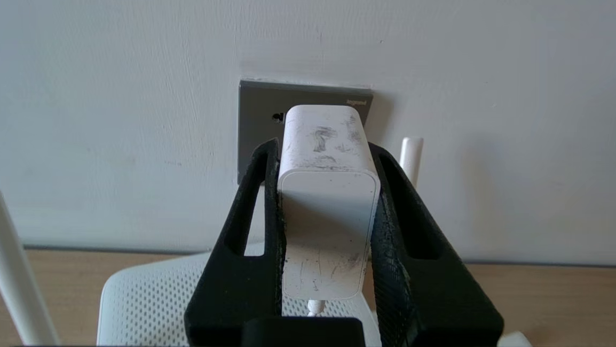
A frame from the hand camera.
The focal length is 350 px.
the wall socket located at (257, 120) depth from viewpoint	0.24m.
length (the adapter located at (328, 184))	0.07m.
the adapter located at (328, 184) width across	0.03m.
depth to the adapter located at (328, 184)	0.09m.
